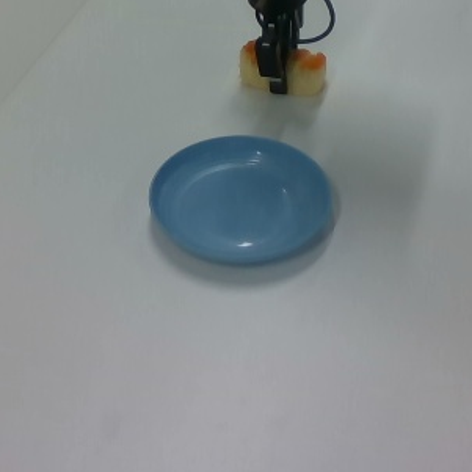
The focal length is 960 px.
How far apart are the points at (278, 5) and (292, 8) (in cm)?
1.8
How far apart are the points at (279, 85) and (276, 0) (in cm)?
12.4
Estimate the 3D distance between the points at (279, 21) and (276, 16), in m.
0.009
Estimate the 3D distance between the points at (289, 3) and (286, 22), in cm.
4.0
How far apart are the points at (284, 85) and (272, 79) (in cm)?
2.1
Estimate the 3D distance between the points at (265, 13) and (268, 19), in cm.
0.9
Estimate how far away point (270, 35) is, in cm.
113.5
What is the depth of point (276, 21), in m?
1.135
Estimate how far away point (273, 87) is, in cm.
119.7
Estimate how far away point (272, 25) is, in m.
1.143
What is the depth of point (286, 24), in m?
1.156
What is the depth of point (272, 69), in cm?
116.2
